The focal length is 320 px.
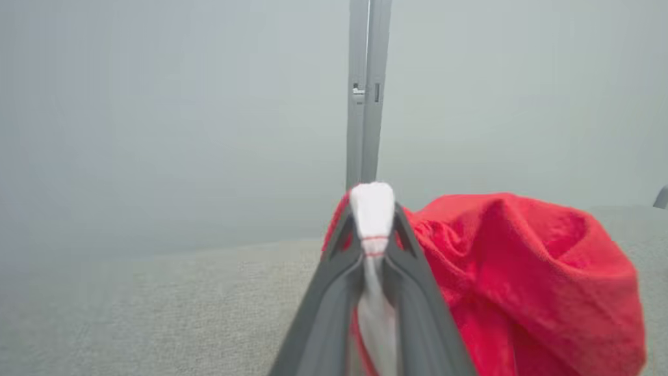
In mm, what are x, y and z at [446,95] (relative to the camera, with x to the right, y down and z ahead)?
(222, -182, 616)

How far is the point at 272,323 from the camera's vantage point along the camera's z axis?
245 mm

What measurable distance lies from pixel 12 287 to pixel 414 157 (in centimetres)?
60.7

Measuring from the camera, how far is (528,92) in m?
0.642

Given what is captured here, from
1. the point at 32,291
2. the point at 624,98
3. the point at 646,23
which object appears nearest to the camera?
the point at 32,291

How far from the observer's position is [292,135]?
1.927ft

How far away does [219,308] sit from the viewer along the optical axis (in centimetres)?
26.0

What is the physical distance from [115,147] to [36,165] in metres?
0.125

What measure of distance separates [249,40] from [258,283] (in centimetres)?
39.1

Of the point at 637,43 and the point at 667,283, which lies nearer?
the point at 667,283

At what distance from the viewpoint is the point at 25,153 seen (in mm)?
518

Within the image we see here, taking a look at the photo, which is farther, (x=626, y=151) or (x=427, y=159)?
(x=626, y=151)

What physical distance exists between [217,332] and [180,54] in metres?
0.432

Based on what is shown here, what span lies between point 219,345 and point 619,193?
107.4cm

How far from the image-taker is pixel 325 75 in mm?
554

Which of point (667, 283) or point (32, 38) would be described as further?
point (32, 38)

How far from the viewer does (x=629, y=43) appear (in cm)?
63.5

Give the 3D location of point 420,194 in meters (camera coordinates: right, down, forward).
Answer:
(0.195, 0.015, 0.705)

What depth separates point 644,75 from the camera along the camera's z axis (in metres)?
0.672

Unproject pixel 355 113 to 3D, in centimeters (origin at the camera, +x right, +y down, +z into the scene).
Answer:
(4.1, -13.8, 59.5)

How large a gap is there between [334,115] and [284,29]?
6.31 inches

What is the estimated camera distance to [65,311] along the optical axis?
257mm

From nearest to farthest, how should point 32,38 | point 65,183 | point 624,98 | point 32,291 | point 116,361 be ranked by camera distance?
1. point 116,361
2. point 32,291
3. point 32,38
4. point 65,183
5. point 624,98
